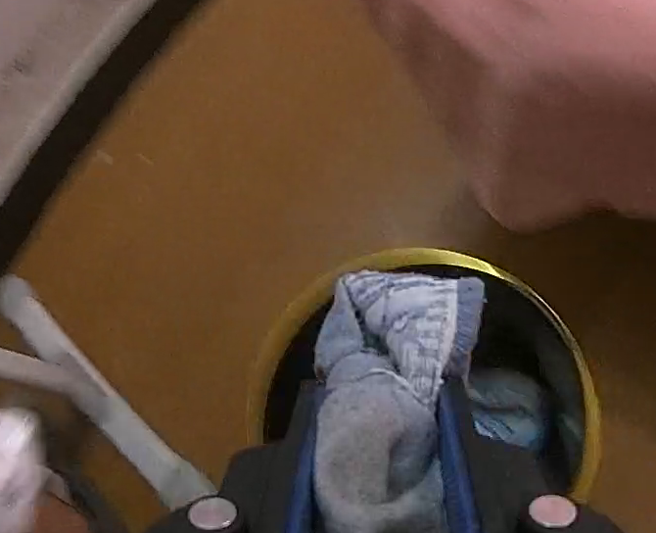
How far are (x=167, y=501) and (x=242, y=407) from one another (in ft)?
0.487

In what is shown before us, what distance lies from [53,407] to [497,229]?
64.5cm

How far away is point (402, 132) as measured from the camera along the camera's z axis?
0.751 m

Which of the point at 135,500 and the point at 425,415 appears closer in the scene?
the point at 425,415

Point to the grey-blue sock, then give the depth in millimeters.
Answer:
[383, 426], 104 millimeters

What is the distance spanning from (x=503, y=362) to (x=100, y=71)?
73.7cm

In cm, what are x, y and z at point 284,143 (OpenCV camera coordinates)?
(-6.0, -16.6, 80.6)

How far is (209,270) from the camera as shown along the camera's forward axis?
781 mm

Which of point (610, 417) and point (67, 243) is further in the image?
point (67, 243)

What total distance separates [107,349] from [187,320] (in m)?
0.138

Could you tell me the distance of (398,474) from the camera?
0.102 meters

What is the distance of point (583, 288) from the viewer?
2.024 ft

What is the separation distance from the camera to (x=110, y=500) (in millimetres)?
710

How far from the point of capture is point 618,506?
53.2 cm

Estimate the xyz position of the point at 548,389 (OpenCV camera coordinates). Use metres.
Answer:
(0.203, 0.115, 0.523)

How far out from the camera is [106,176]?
903mm

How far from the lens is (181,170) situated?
0.852 m

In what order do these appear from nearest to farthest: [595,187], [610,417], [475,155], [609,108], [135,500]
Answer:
1. [609,108]
2. [595,187]
3. [475,155]
4. [610,417]
5. [135,500]
